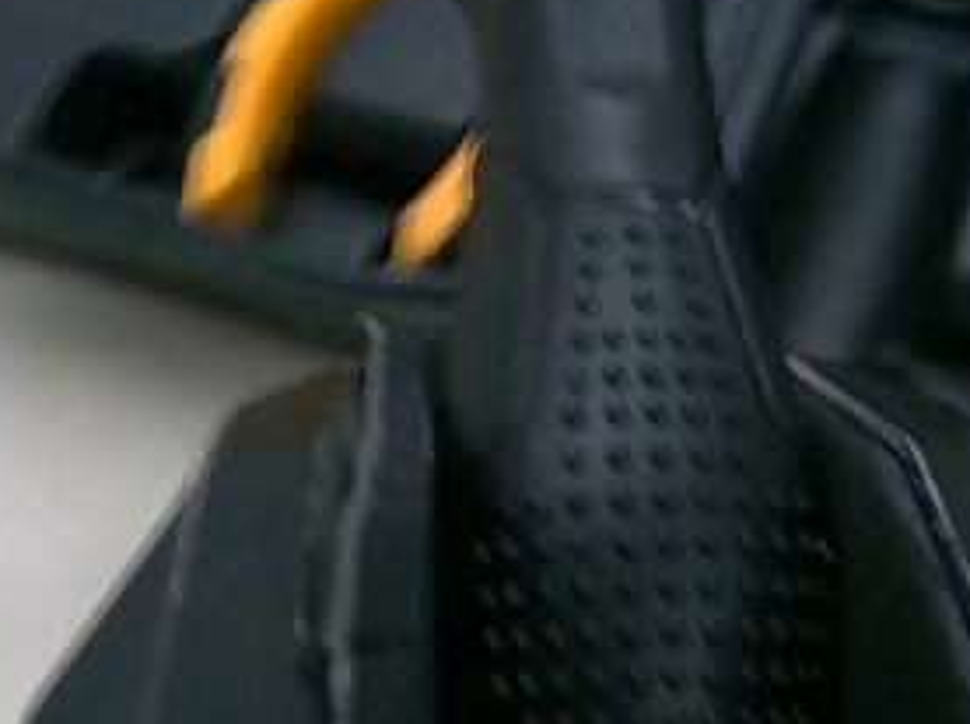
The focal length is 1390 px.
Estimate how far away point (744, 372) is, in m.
0.078
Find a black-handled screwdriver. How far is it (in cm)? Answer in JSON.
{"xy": [639, 603], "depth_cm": 7.2}
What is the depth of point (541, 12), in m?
0.088
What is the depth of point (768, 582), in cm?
7.4
